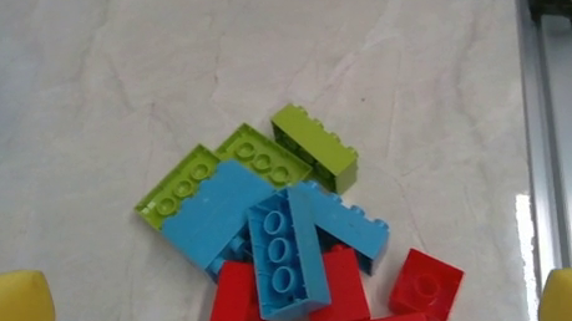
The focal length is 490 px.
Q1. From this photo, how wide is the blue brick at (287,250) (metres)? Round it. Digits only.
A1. 0.04

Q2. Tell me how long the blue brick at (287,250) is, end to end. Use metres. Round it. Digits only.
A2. 0.07

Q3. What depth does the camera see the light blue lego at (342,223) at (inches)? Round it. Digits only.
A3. 11

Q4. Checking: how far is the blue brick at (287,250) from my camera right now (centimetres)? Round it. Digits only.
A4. 26

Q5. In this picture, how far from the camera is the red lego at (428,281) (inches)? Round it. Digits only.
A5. 11

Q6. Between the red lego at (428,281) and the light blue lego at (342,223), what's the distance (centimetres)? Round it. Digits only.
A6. 6

